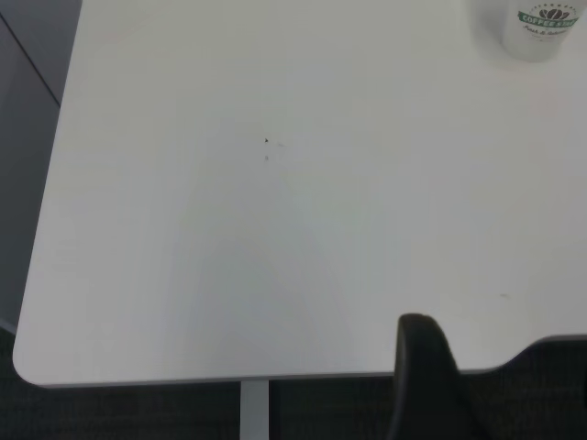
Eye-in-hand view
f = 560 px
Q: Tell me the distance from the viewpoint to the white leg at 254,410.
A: 126.8 cm, roughly.
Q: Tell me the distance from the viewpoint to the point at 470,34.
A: 61.6 cm, roughly.
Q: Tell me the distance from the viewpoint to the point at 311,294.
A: 49.8 cm, roughly.
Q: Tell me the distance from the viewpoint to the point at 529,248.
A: 50.6 cm, roughly.
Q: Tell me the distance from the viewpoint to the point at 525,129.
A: 56.0 cm, roughly.
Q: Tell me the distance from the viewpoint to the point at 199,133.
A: 58.2 cm, roughly.
